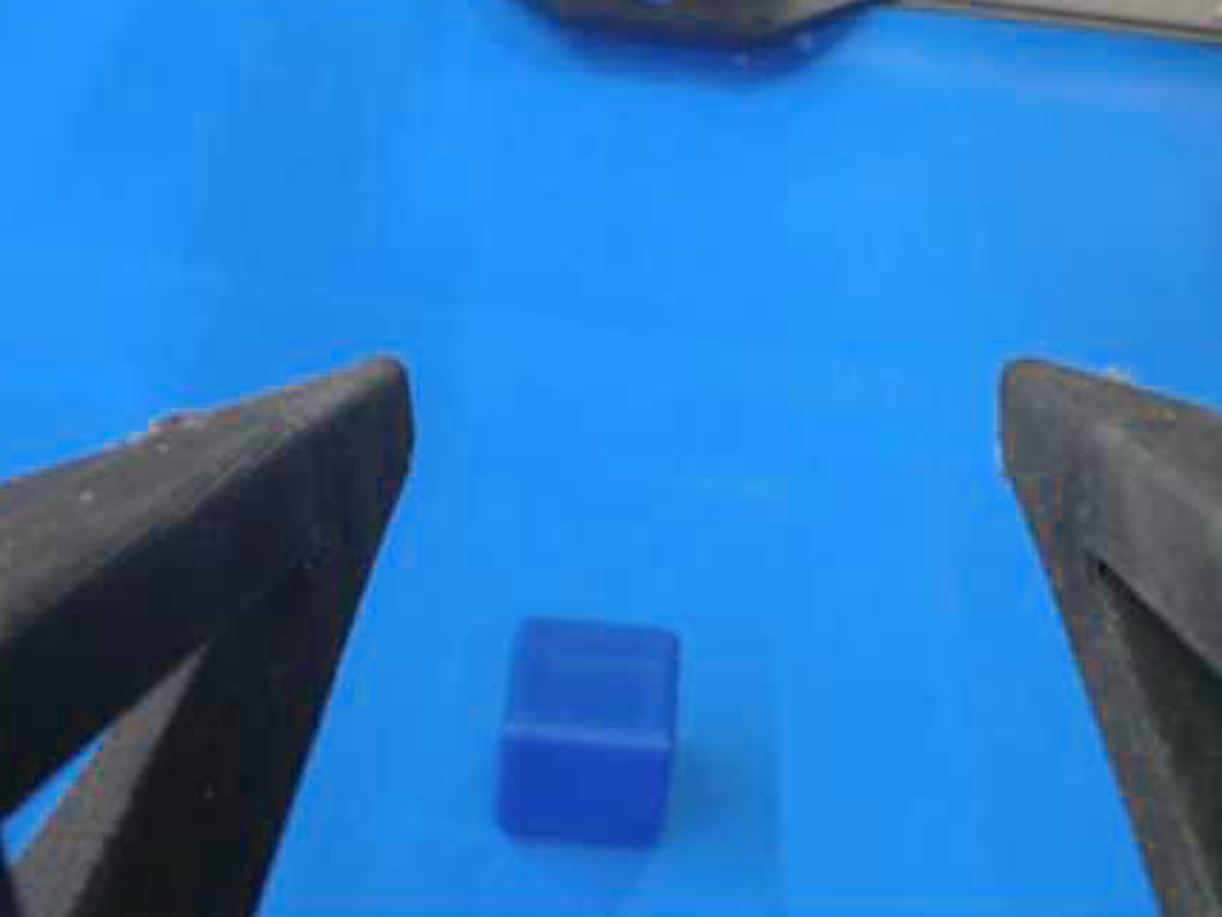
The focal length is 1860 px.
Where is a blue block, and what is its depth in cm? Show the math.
Pixel: (589, 729)
Edge pixels: (579, 843), (598, 624)
Apparent span = √((598 - 579)² + (843 - 624)²) = 220 px
Physical span ≈ 5.3 cm
Depth = focal length × physical span / apparent span = 1860 × 5.3 / 220 = 44.8 cm
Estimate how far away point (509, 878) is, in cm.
44.4
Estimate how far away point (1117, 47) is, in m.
0.807
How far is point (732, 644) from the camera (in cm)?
51.3
